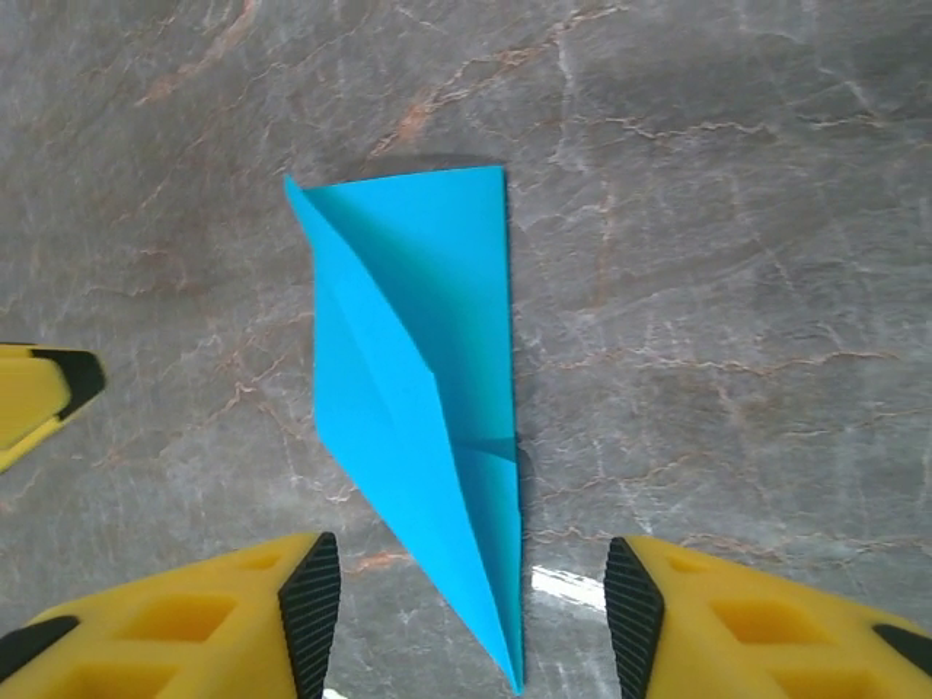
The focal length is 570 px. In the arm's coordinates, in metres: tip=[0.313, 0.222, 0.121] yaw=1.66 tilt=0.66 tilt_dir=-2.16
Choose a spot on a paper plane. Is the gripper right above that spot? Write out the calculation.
Paper plane: pixel (423, 408)
Going straight down, the gripper lands at: (641, 439)
Error right in the picture ~ -0.064 m
Error up in the picture ~ 0.009 m
Picture right, in the arm's axes = (cos(yaw), sin(yaw)) = (cos(1.66), sin(1.66)) = (-0.089, 0.996)
Picture up, in the arm's axes = (-sin(yaw), cos(yaw)) = (-0.996, -0.089)
Move = error right * picture right + error up * picture up = -0.064 * (-0.089, 0.996) + 0.009 * (-0.996, -0.089) = (-0.003, -0.065) m
Goal = tip + move = (0.313, 0.222) + (-0.003, -0.065) = (0.310, 0.157) m
Length of the move = sqrt((-0.003)**2 + (-0.065)**2) = 0.065 m
Lined up (within 0.02 m)? 0.065 >= 0.02, so no
